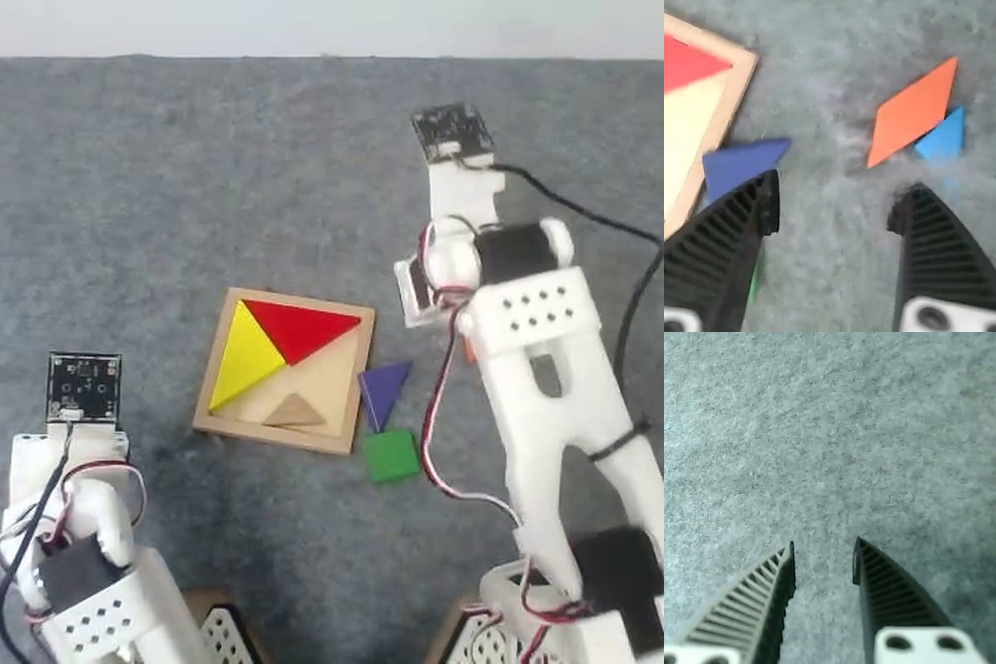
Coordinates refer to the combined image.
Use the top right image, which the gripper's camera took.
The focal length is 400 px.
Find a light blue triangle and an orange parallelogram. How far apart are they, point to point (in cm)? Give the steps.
Light blue triangle: pixel (943, 136), depth: about 22.3 cm
Orange parallelogram: pixel (914, 111), depth: about 21.9 cm
Difference across the image: about 2.2 cm
Depth difference = 22.3 - 21.9 = 0.4 cm
Straight-line distance = sqrt(difference across the image^2 + depth difference^2) = sqrt(2.2^2 + 0.4^2) = 2.2 cm
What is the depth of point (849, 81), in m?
0.23
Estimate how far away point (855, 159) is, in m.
0.23
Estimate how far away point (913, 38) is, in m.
0.22
